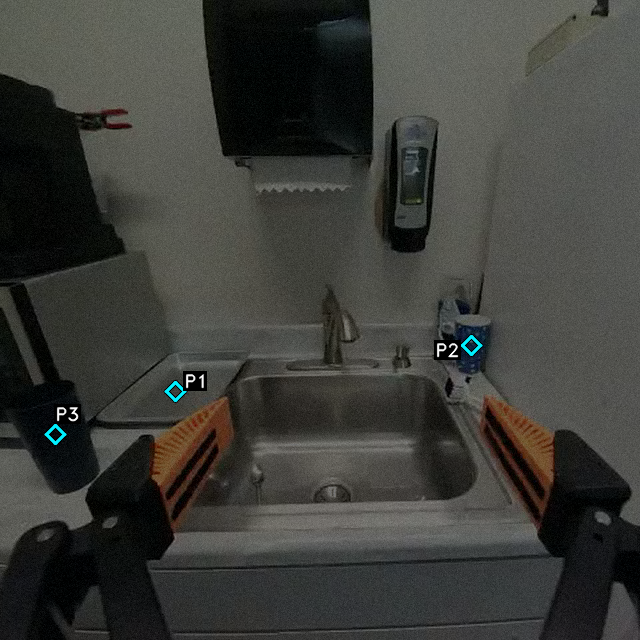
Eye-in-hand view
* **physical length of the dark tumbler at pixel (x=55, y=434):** 18 cm
